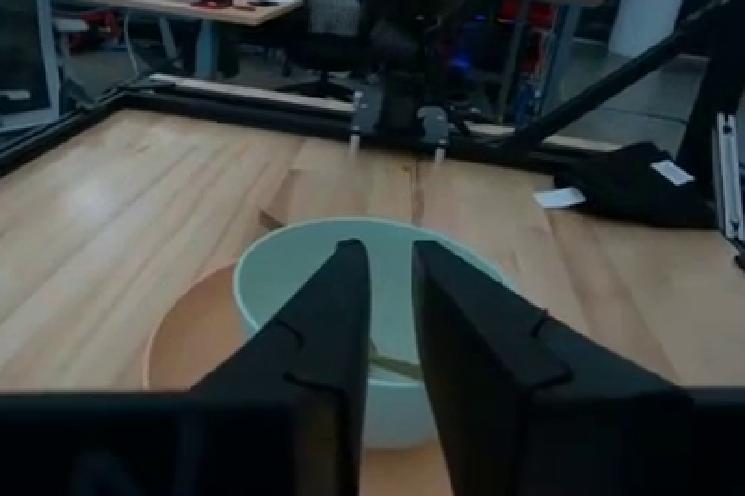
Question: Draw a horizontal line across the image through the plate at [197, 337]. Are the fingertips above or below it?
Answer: above

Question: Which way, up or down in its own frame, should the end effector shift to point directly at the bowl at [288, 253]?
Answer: down

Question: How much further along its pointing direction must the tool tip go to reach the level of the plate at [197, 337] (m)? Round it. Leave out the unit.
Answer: 0.21

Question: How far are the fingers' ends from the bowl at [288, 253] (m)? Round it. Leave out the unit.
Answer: 0.25

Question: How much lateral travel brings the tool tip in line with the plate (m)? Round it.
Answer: left 0.10

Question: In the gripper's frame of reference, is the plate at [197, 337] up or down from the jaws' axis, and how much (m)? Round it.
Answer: down 0.16

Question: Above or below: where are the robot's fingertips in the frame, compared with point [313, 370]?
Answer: above

